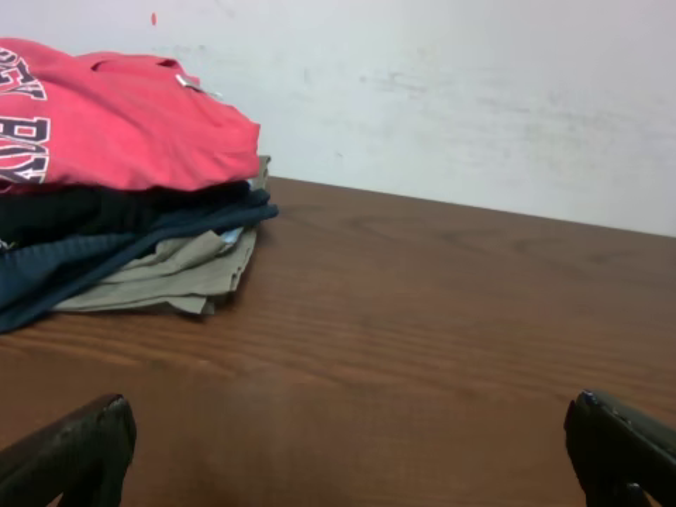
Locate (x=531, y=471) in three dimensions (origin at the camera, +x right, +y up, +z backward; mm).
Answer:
(124, -139, -285)

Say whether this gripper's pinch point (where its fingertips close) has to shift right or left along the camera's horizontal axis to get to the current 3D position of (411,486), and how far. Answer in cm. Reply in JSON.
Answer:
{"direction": "right", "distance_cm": 4.1}

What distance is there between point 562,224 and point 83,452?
2.192 ft

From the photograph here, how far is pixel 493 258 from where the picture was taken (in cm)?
51.7

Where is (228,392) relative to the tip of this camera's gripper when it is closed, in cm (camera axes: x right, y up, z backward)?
(-7.4, -5.7, -20.7)

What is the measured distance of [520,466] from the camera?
11.30 inches

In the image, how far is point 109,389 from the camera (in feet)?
0.951

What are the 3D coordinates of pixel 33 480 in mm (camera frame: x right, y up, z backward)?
(-44, -33, -67)

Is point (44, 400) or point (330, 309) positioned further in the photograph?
point (330, 309)

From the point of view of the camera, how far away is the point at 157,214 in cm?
36.0

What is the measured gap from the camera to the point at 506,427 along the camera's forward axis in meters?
0.312

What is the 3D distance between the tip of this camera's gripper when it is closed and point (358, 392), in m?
0.233

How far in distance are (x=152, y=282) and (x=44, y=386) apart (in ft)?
0.318

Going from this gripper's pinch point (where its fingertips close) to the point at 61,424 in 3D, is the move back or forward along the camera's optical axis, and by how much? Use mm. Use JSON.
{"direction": "back", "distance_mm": 17}

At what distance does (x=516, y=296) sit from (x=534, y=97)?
26.1 cm

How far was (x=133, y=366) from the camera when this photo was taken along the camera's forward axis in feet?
1.010

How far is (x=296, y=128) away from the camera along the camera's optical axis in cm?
58.0

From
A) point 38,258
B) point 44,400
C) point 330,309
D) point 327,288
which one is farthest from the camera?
point 327,288

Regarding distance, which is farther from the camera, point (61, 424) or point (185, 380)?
point (185, 380)

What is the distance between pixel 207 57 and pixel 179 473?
0.458m

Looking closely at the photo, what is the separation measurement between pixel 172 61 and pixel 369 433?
0.368 meters

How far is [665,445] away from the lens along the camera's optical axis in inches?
2.63

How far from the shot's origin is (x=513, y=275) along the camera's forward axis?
0.493 m

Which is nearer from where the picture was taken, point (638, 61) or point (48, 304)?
point (48, 304)

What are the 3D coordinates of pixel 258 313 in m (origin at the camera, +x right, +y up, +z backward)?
(-0.064, -0.049, -0.375)

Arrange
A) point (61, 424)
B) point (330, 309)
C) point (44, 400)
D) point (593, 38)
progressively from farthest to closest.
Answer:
point (593, 38) > point (330, 309) > point (44, 400) > point (61, 424)

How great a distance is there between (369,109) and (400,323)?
29.4 centimetres
